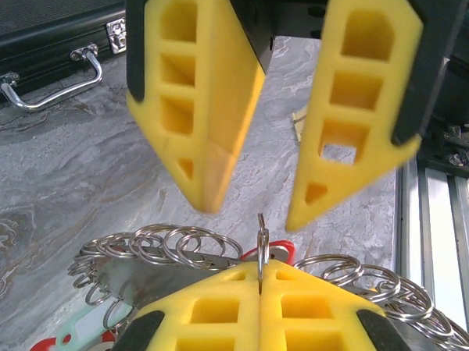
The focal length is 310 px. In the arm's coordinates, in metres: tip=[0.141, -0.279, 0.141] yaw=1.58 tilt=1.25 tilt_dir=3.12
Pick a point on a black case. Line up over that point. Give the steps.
Black case: pixel (52, 15)
Going straight down, the gripper lands: below the image
Error right in the image ≈ -0.233 m
Error up in the image ≈ 0.328 m
Image right, in the arm's axes = (cos(yaw), sin(yaw)) = (cos(1.58), sin(1.58)) = (-0.009, 1.000)
Image up, in the arm's axes = (-sin(yaw), cos(yaw)) = (-1.000, -0.009)
Move = error right × image right + error up × image up = -0.233 × (-0.009, 1.000) + 0.328 × (-1.000, -0.009) = (-0.326, -0.236) m
Goal = tip + move = (0.141, -0.279) + (-0.326, -0.236) = (-0.185, -0.515) m
Length of the move = √((-0.326)² + (-0.236)²) = 0.402 m
Lined up already (within 0.02 m)? 0.402 ≥ 0.02, so no
